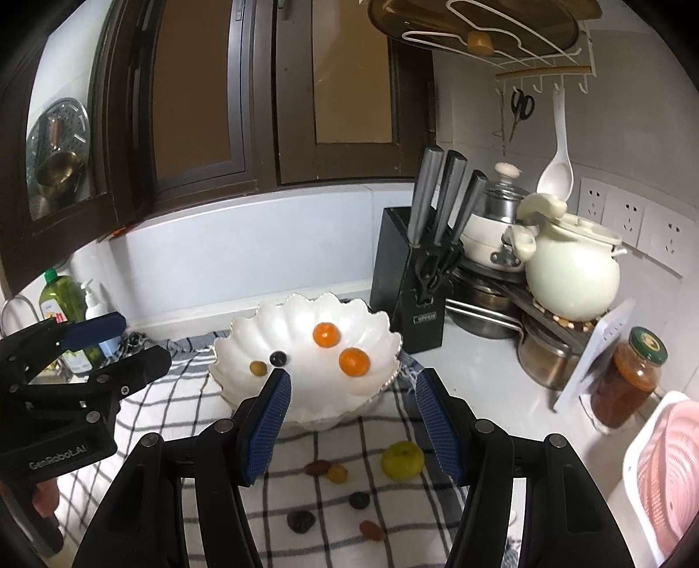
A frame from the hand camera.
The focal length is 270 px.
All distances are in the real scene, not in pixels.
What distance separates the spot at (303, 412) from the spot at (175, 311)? Roughly 36.7 centimeters.
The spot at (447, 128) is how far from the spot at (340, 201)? roughly 29.9 centimeters
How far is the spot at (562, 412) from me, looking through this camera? The camera is 29.9 centimeters from the spot at (562, 412).
